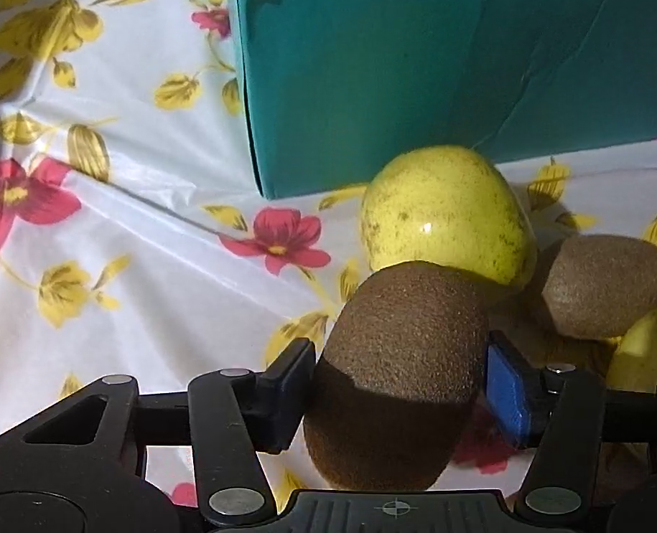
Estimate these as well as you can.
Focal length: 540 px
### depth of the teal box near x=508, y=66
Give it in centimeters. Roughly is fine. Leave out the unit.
18

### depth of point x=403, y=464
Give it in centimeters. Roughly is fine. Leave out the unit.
13

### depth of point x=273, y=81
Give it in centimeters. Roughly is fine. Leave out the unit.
17

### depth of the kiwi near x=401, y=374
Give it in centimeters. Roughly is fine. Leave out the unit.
13

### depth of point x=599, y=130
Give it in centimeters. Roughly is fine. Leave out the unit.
23

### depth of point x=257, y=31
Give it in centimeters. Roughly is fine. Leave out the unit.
15

